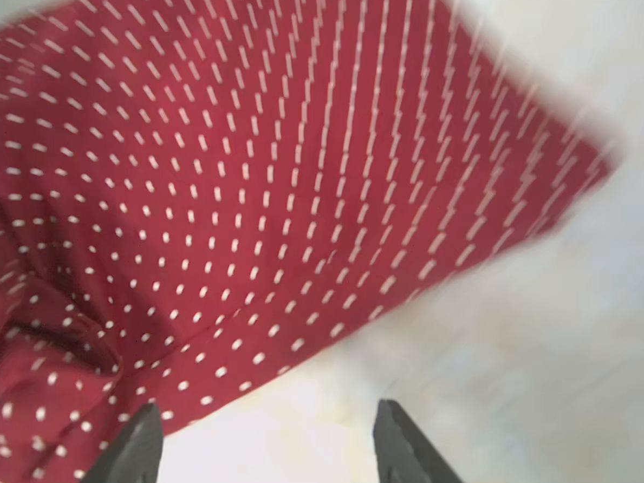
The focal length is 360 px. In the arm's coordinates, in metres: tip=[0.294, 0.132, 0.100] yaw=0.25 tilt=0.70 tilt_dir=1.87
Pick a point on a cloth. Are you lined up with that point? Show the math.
Cloth: at (238, 173)
Spot straight below the gripper: (282, 352)
Error right in the image ~ -0.022 m
Error up in the image ~ 0.080 m
Image right, in the arm's axes = (cos(yaw), sin(yaw)) = (cos(0.25), sin(0.25)) = (0.969, 0.247)
Image up, in the arm's axes = (-sin(yaw), cos(yaw)) = (-0.247, 0.969)
Move = error right * image right + error up * image up = -0.022 * (0.969, 0.247) + 0.080 * (-0.247, 0.969) = (-0.041, 0.072) m
New position = tip + move = (0.294, 0.132) + (-0.041, 0.072) = (0.253, 0.204) m
Distance to move = sqrt((-0.041)**2 + 0.072**2) = 0.083 m
Lined up (within 0.02 m)? 0.083 >= 0.02, so no
